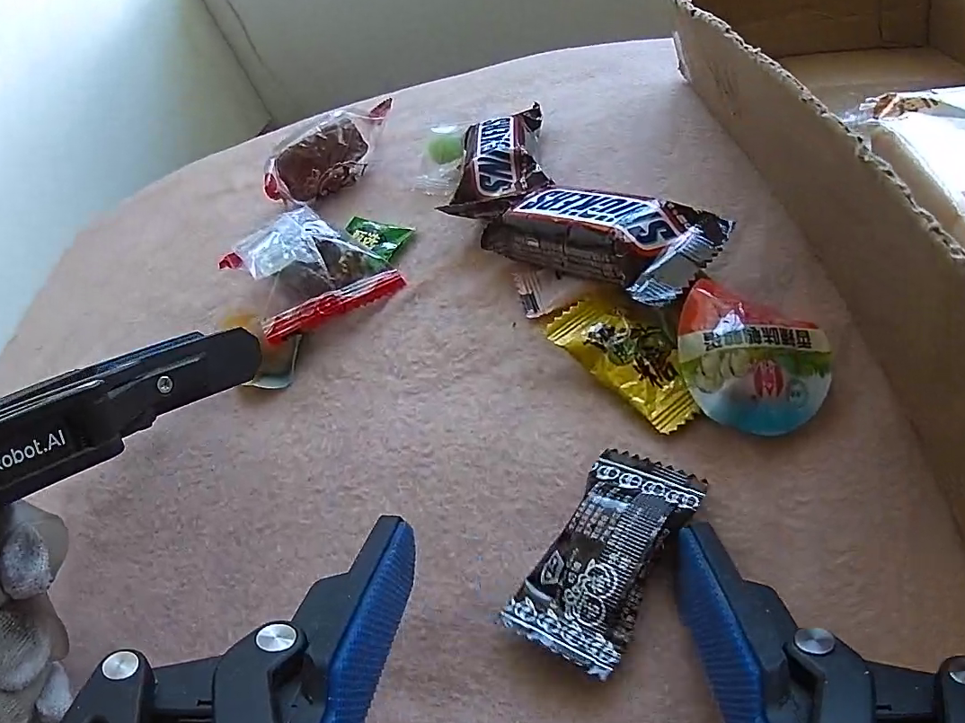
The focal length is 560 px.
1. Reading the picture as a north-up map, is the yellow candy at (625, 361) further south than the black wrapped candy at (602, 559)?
no
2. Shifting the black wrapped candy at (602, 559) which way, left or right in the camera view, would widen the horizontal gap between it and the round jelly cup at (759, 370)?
left
